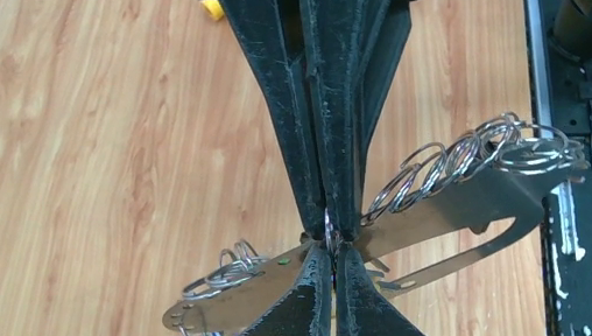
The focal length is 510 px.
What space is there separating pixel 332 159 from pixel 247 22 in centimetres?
3.7

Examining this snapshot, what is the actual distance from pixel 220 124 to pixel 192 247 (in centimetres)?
12.7

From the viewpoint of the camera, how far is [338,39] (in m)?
0.112

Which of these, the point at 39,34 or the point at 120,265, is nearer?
the point at 120,265

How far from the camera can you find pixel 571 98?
0.436 m

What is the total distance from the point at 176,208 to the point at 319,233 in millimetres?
375

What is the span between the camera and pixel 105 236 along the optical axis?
495mm

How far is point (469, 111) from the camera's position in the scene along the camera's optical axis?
1.518 ft

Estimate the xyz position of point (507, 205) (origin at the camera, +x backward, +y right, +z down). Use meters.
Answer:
(-0.138, 0.060, 0.011)

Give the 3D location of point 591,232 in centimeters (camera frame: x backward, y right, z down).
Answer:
(-39.7, 24.6, 5.4)

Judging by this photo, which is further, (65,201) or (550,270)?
(65,201)

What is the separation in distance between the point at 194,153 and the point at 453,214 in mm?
395

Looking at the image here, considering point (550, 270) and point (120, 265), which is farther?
point (120, 265)

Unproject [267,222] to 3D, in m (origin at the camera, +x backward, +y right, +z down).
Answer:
(-0.464, -0.025, 0.050)

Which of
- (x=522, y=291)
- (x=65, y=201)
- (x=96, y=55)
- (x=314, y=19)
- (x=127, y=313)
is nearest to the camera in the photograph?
(x=314, y=19)

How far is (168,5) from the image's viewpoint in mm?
591

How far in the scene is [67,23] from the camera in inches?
24.14

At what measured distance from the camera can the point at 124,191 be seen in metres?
0.509

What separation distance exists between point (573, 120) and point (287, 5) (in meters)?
0.400

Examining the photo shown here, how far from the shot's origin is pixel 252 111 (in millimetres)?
513

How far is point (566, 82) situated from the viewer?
44.3 centimetres

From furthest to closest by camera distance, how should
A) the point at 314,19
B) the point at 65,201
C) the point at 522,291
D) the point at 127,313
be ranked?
the point at 65,201
the point at 127,313
the point at 522,291
the point at 314,19

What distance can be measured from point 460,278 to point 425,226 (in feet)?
0.949
